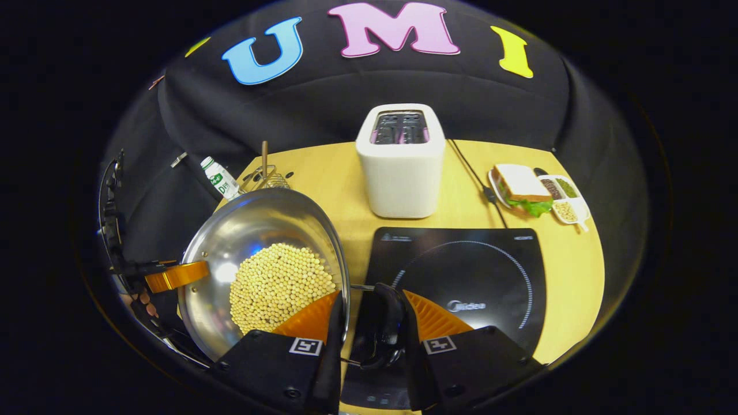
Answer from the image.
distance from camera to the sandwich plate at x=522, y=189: 0.266 meters
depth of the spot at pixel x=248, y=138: 0.620 meters
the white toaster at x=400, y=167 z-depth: 0.238 meters
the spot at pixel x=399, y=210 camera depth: 0.319 meters
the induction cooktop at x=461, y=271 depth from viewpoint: 0.214 meters
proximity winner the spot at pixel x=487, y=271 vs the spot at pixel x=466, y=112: the spot at pixel x=487, y=271
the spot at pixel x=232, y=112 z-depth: 0.491 meters
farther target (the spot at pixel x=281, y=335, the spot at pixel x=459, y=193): the spot at pixel x=459, y=193
